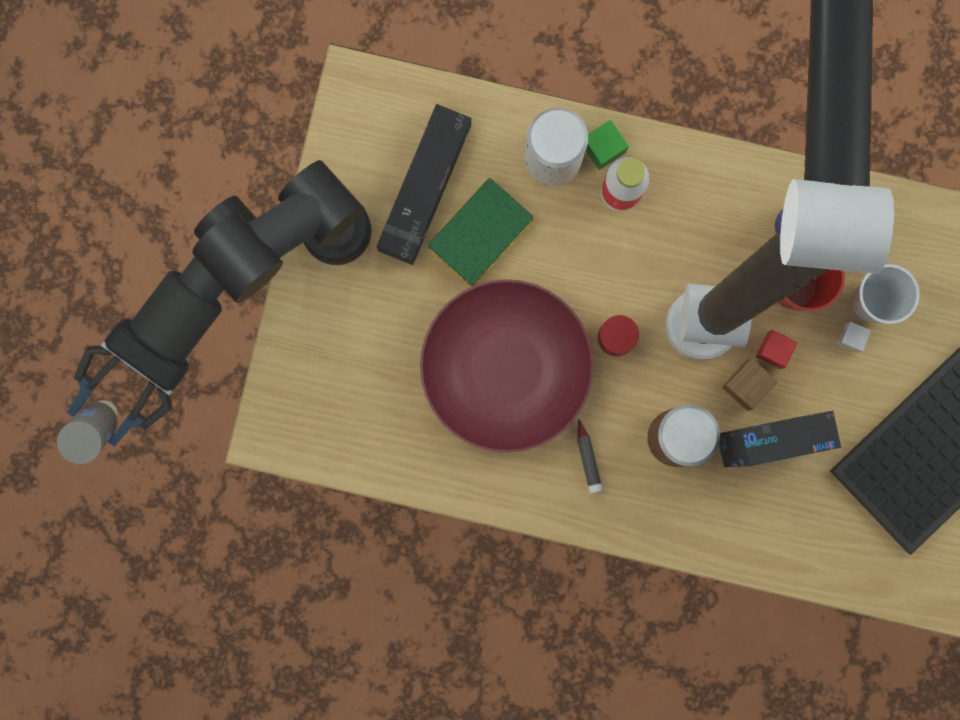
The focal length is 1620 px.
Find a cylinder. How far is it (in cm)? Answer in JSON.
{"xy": [618, 335], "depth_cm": 181.8}
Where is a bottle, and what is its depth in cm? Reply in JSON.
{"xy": [624, 184], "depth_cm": 174.9}
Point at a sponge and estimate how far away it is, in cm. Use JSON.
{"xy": [480, 232], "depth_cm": 184.2}
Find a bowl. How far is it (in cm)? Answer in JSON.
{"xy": [506, 365], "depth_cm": 185.2}
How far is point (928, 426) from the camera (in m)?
1.835
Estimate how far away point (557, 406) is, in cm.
183.5
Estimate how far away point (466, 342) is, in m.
1.853
